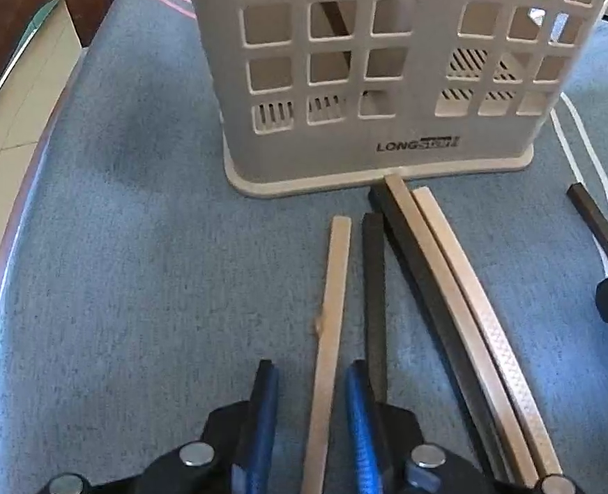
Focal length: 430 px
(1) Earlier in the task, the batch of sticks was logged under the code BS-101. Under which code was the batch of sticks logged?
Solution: BS-101
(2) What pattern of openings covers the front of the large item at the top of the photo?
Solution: A grid of squarish holes, some with slits
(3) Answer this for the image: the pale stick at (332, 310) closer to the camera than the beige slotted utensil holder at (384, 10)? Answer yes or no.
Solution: No.
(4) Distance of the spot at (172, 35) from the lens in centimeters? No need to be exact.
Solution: ~20 centimetres.
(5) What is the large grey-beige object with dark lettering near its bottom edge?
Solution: It is a plastic basket or holder with openings in its sides.
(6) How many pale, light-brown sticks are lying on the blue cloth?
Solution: Three
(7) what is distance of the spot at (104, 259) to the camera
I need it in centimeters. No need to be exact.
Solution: ~14 centimetres.
